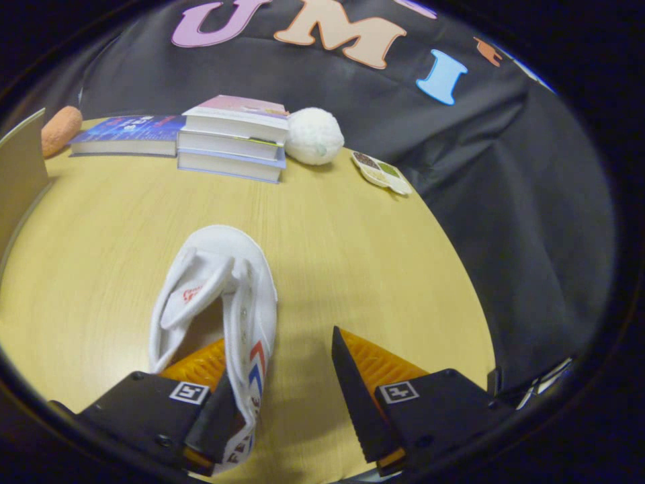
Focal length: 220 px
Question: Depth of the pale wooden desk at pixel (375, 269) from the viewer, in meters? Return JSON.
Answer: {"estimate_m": 0.285}

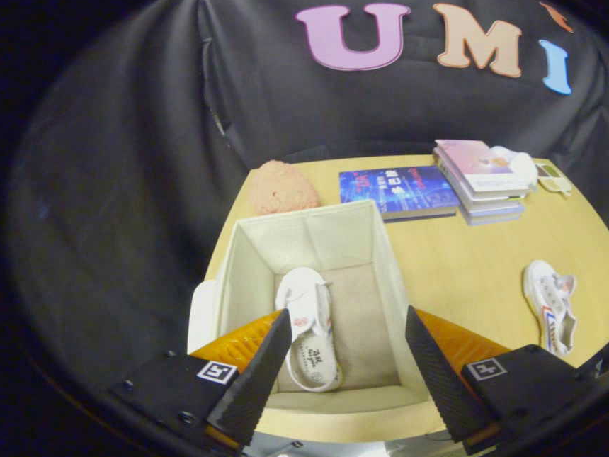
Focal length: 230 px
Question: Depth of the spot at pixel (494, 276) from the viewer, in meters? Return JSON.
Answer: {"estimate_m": 0.325}

